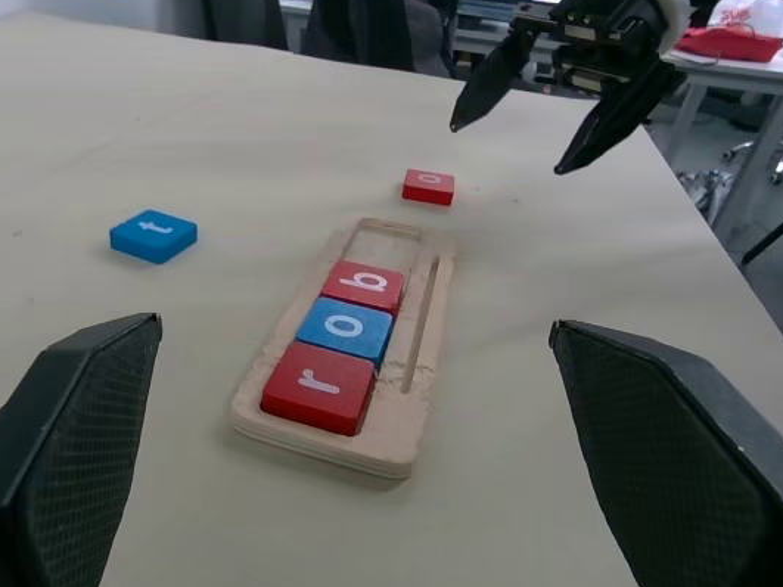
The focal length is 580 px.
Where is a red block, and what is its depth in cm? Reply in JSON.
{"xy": [319, 387], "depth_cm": 20.2}
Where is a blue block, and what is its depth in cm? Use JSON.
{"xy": [155, 238], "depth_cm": 29.2}
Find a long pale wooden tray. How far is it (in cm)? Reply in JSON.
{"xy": [384, 449], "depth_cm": 19.1}
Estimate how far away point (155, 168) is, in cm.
39.3
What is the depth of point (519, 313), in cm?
28.7
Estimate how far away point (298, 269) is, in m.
0.300
